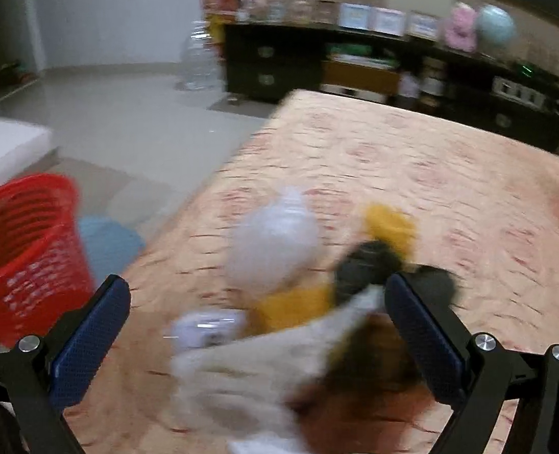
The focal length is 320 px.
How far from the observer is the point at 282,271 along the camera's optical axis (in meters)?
0.240

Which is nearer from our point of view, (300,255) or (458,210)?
(300,255)

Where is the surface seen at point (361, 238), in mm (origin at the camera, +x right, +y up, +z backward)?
(85, -13, -322)

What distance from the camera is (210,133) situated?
4.377ft

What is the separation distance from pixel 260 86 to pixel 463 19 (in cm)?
101.4

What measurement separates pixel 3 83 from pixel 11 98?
0.959 m

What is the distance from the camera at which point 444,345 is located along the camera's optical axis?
0.071m

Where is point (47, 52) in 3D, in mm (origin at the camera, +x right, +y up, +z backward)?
(-2541, 1847, -2354)

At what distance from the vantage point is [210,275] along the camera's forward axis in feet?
0.929

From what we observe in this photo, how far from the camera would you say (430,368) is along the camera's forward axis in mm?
77

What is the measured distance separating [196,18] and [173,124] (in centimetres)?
93.3

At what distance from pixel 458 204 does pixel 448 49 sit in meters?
1.067

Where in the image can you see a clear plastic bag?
(273, 242)

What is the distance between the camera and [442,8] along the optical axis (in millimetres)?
1162

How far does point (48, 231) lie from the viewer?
214mm

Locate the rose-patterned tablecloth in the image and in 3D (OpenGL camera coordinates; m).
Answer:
(439, 181), at (0.228, 0.059, -0.403)

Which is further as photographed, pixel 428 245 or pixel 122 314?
pixel 428 245

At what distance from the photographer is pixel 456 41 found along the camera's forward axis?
99.1 centimetres

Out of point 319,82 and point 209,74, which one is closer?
point 319,82
